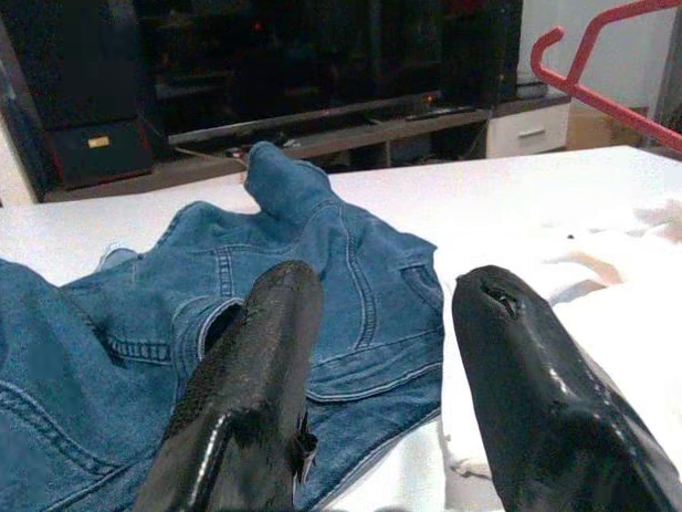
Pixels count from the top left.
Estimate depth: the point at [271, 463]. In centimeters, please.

The point at [271, 463] appears at a camera distance of 6.4 centimeters.

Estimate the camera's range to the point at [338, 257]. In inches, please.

Looking through the camera, the point at [338, 257] is about 14.2 inches away.

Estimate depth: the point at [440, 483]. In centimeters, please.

The point at [440, 483] has a depth from the camera of 17.9 centimeters.

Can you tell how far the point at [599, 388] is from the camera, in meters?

The estimated depth of the point at [599, 388] from the camera is 0.060 meters.

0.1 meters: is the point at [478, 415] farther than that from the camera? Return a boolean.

False

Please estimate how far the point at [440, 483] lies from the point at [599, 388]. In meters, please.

The vector from the point at [440, 483] to the point at [599, 388] has a length of 0.139 meters.

